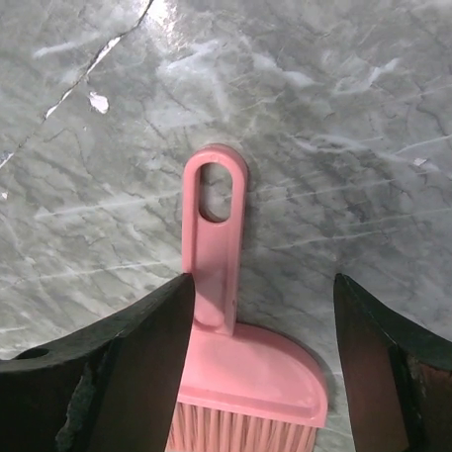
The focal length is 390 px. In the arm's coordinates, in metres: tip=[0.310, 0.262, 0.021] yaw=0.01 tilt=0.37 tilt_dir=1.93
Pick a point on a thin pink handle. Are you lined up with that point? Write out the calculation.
Thin pink handle: pixel (211, 244)
Going straight down, the gripper lands at: (265, 273)
Error right in the image ≈ -0.019 m
Error up in the image ≈ 0.014 m
Image right, in the arm's axes = (cos(yaw), sin(yaw)) = (cos(0.01), sin(0.01)) = (1.000, 0.010)
Image up, in the arm's axes = (-sin(yaw), cos(yaw)) = (-0.010, 1.000)
Move = error right × image right + error up × image up = -0.019 × (1.000, 0.010) + 0.014 × (-0.010, 1.000) = (-0.019, 0.014) m
Target = tip + move = (0.310, 0.262) + (-0.019, 0.014) = (0.291, 0.276) m
Length of the move = √((-0.019)² + 0.014²) = 0.024 m
Lined up (within 0.02 m)? 0.024 ≥ 0.02, so no
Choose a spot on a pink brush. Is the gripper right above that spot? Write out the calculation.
Pink brush: pixel (252, 401)
Going straight down, the gripper lands at: (265, 273)
Error right in the image ≈ -0.007 m
Error up in the image ≈ -0.077 m
Image right, in the arm's axes = (cos(yaw), sin(yaw)) = (cos(0.01), sin(0.01)) = (1.000, 0.010)
Image up, in the arm's axes = (-sin(yaw), cos(yaw)) = (-0.010, 1.000)
Move = error right × image right + error up × image up = -0.007 × (1.000, 0.010) + (-0.077) × (-0.010, 1.000) = (-0.006, -0.077) m
Target = tip + move = (0.310, 0.262) + (-0.006, -0.077) = (0.304, 0.185) m
Length of the move = √((-0.006)² + (-0.077)²) = 0.077 m
Lined up (within 0.02 m)? 0.077 ≥ 0.02, so no
